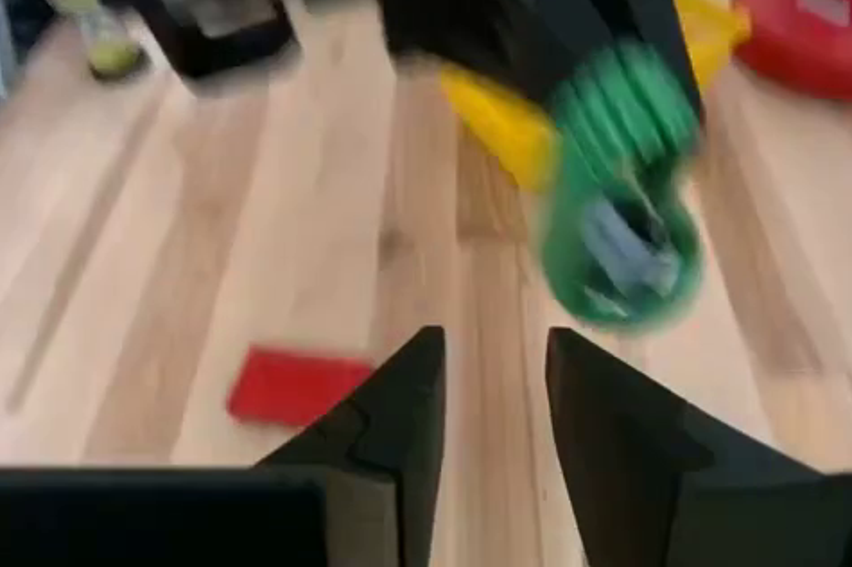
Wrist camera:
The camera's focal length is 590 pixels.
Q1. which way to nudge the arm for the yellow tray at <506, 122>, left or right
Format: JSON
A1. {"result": "right"}

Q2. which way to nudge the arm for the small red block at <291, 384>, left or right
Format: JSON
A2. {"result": "left"}

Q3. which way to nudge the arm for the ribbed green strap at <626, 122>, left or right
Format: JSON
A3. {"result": "right"}

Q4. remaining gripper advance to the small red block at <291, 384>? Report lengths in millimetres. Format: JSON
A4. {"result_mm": 130}

